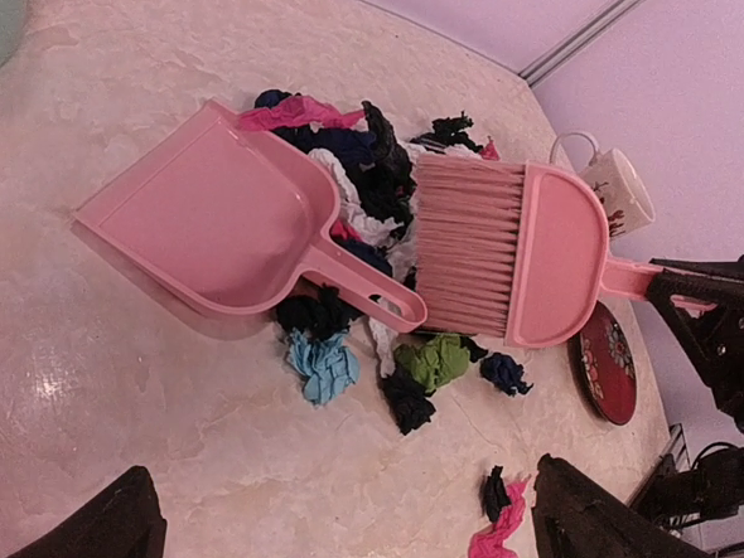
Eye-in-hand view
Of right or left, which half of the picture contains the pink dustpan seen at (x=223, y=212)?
left
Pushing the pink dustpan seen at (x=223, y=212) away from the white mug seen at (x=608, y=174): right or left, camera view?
left
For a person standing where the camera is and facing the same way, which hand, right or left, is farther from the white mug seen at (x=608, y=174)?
left
